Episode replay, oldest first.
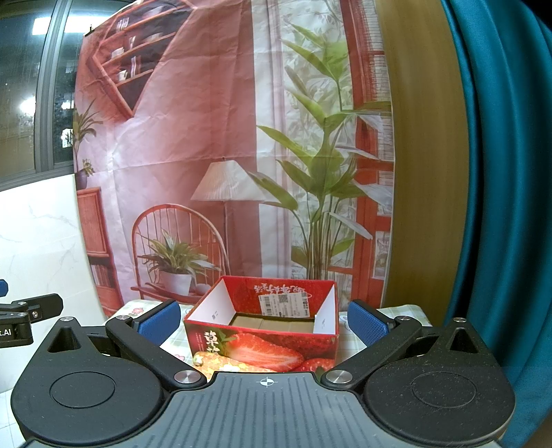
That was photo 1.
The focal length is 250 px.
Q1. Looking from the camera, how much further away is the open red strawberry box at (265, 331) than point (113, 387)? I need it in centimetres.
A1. 41.6 cm behind.

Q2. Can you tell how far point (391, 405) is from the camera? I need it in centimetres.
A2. The camera is 4.3 cm from point (391, 405).

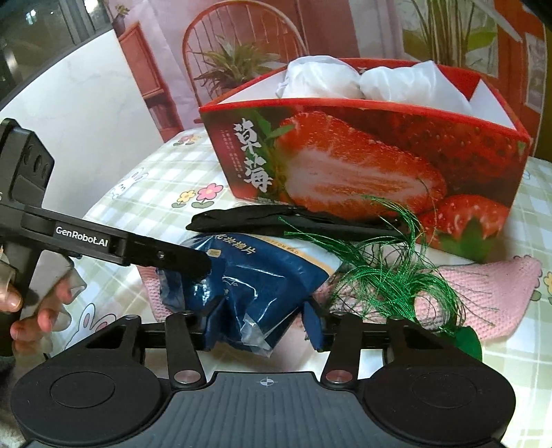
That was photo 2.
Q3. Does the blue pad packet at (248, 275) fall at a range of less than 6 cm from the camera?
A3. no

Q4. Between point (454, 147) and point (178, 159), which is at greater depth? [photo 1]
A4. I think point (178, 159).

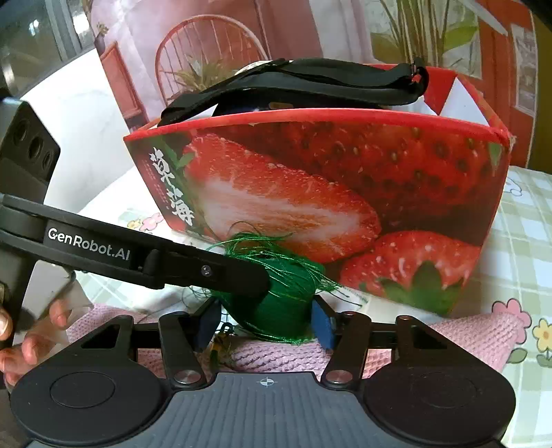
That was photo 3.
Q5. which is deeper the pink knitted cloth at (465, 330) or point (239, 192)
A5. Point (239, 192) is the farther one.

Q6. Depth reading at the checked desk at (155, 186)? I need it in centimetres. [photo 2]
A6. Approximately 45.0 cm.

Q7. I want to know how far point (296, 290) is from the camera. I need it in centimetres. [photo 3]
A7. Maybe 13.3 cm.

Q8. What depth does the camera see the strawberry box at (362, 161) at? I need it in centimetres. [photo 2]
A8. About 19.3 cm.

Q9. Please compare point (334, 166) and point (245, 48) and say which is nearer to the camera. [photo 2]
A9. It's point (334, 166).

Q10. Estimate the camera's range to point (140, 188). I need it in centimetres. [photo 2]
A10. That's 46.3 cm.

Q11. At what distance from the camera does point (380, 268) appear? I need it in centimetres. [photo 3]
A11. Close to 15.3 cm.

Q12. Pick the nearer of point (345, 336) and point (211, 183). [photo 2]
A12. The closer one is point (345, 336).

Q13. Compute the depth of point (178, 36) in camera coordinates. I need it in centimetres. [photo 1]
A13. The depth is 65.2 cm.

